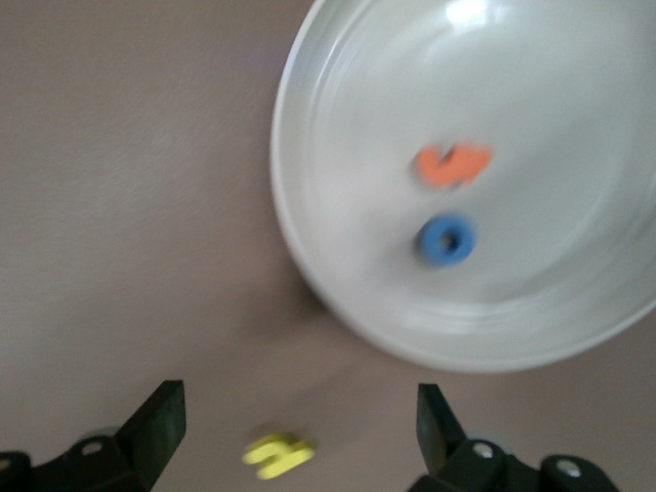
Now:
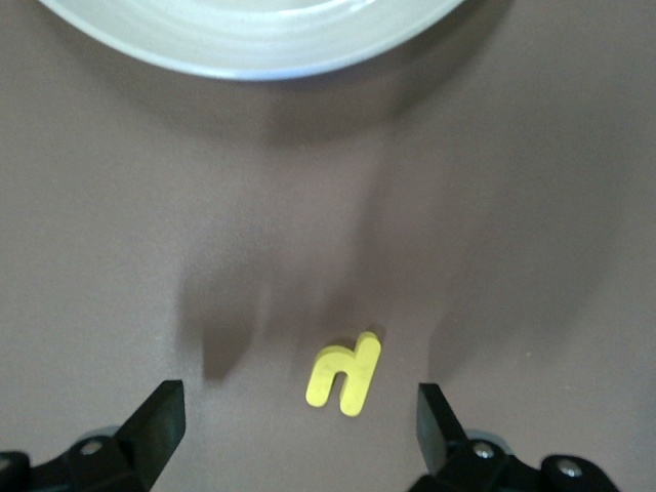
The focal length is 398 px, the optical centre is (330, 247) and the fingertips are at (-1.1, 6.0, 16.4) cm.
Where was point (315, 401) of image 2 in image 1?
[247, 460]
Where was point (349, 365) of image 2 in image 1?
[285, 454]
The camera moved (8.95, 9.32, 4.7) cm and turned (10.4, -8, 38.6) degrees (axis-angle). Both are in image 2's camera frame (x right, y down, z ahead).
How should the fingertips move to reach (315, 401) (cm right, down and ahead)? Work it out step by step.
Same point in image 1: (247, 460)
Lens distortion: small
Without the rotation = (247, 460) rotated by (-10.4, 8, -38.6) degrees = (489, 548)
Shift in x = 489 - 315 = 174 px
Pixels from centre = 489 - 330 = 159 px
Depth = (focal length * move right - pixels from centre * move ahead) / shift = (398 * 8.95 - 159 * 4.7) / 174 = (3562.1 - 747.3) / 174 = 2814.8 / 174 = 16.2 cm
Right of the camera = (x - centre x) * depth / focal length = (315 - 330) * 16.2 / 398 = -0.6 cm
Down from the camera = (y - centre y) * depth / focal length = (401 - 247) * 16.2 / 398 = 6.3 cm
Offset = (right, down, depth) - fingertips = (-0.6, 6.3, 16.2) - (-1.1, 6.0, 16.4) = (0.5, 0.3, -0.2) cm
Between the fingers? yes
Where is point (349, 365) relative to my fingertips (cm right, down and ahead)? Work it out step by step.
Same point in image 1: (285, 454)
Lens distortion: small
Without the rotation = (285, 454) rotated by (-10.4, 8, -38.6) degrees = (519, 517)
Shift in x = 519 - 349 = 170 px
Pixels from centre = 519 - 330 = 189 px
Depth = (focal length * move right - pixels from centre * move ahead) / shift = (398 * 8.95 - 189 * 4.7) / 170 = (3562.1 - 888.3) / 170 = 2673.8 / 170 = 15.7 cm
Right of the camera = (x - centre x) * depth / focal length = (349 - 330) * 15.7 / 398 = 0.7 cm
Down from the camera = (y - centre y) * depth / focal length = (365 - 247) * 15.7 / 398 = 4.7 cm
Offset = (right, down, depth) - fingertips = (0.7, 4.7, 15.7) - (-1.1, 6.0, 16.4) = (1.8, -1.3, -0.7) cm
Between the fingers? maybe
